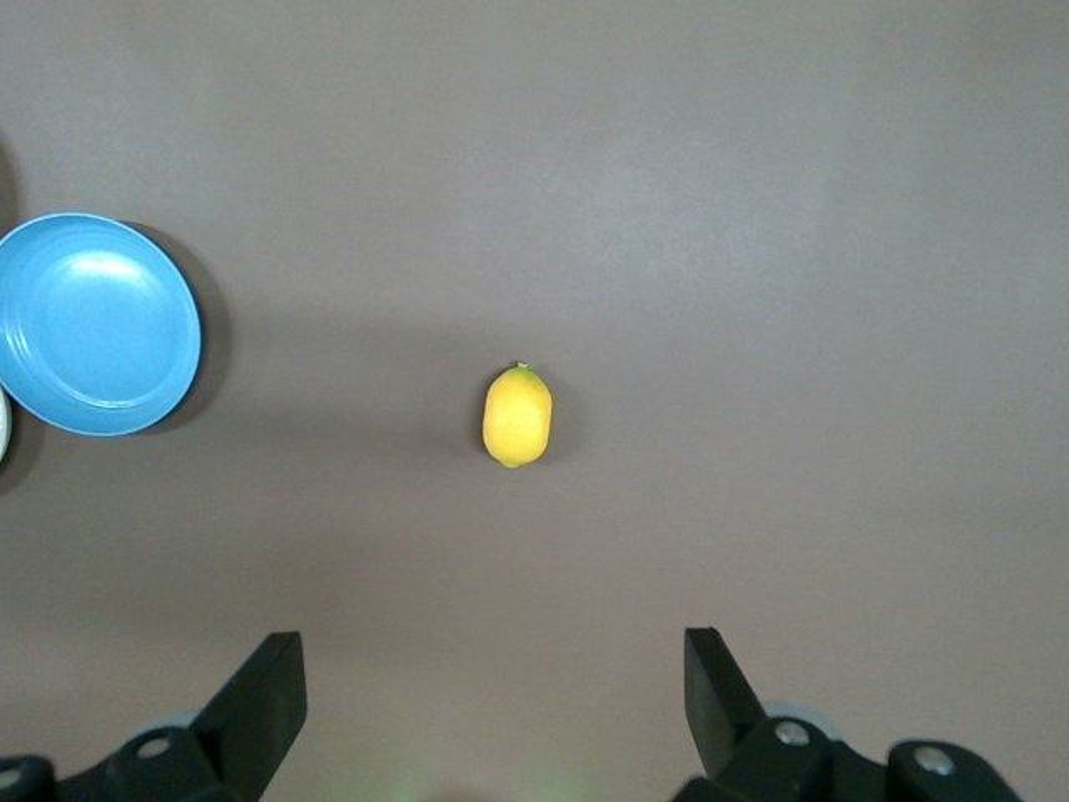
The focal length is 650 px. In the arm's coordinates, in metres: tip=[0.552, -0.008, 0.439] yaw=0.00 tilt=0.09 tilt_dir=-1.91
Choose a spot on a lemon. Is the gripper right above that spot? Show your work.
Lemon: pixel (518, 400)
Going straight down, the gripper lands at: (534, 381)
Error right in the picture: about -0.014 m
Error up in the picture: about -0.014 m
Picture right, in the arm's axes = (cos(yaw), sin(yaw)) = (cos(0.00), sin(0.00)) = (1.000, 0.000)
Picture up, in the arm's axes = (-sin(yaw), cos(yaw)) = (0.000, 1.000)
Move = error right * picture right + error up * picture up = -0.014 * (1.000, 0.000) + (-0.014) * (0.000, 1.000) = (-0.014, -0.014) m
Target = tip + move = (0.552, -0.008) + (-0.014, -0.014) = (0.538, -0.022) m
Distance to move = sqrt((-0.014)^2 + (-0.014)^2) = 0.01980 m
Lined up (within 0.02 m)? 0.01980 < 0.02, so yes
